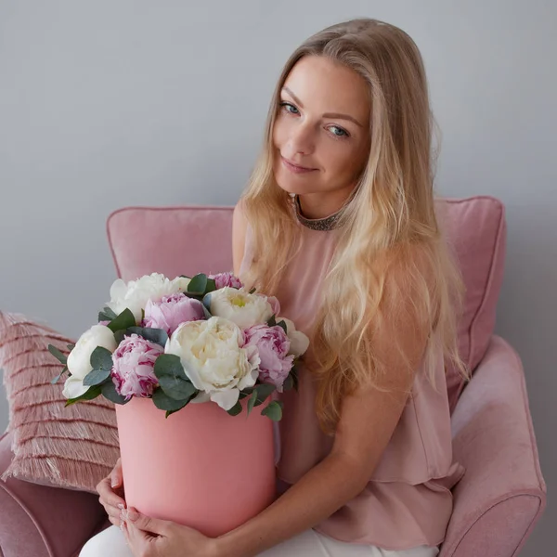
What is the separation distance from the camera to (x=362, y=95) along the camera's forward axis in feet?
4.04

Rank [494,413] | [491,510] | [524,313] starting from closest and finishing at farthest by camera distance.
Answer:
[491,510] → [494,413] → [524,313]

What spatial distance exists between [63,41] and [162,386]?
138 cm

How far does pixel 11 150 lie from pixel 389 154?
1.31 meters

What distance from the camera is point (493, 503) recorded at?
47.0 inches

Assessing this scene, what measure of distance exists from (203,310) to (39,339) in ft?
2.04

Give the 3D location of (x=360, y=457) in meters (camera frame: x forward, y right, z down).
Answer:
(1.26, 0.14, 0.31)

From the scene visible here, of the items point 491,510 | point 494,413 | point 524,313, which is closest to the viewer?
point 491,510

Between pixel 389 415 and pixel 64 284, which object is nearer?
pixel 389 415

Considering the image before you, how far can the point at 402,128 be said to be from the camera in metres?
1.25

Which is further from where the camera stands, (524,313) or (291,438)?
(524,313)

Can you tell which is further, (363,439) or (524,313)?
(524,313)

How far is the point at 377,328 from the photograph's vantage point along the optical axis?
4.10 feet

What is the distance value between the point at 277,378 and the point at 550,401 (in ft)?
4.12

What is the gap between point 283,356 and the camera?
1.08m

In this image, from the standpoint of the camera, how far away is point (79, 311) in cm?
223

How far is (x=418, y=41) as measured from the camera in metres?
1.84

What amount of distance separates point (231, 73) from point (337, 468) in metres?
1.15

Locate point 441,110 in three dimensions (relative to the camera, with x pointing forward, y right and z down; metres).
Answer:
(1.88, 0.43, -0.44)

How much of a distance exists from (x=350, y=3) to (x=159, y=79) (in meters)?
0.56

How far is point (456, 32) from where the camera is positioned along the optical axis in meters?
1.82

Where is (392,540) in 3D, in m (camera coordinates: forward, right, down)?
(1.26, 0.20, 0.46)

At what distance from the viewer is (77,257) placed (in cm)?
217
